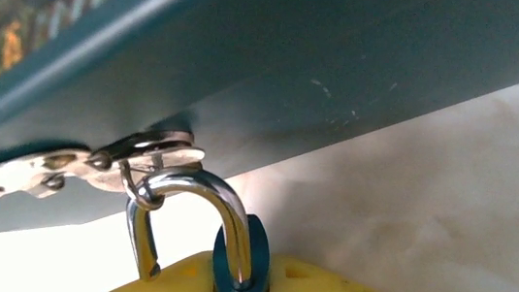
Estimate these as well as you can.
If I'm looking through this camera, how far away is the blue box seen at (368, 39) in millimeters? 50mm.
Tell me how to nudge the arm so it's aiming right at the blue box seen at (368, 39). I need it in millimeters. 16mm right / 61mm up.
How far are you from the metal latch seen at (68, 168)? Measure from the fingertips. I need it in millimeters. 53mm.
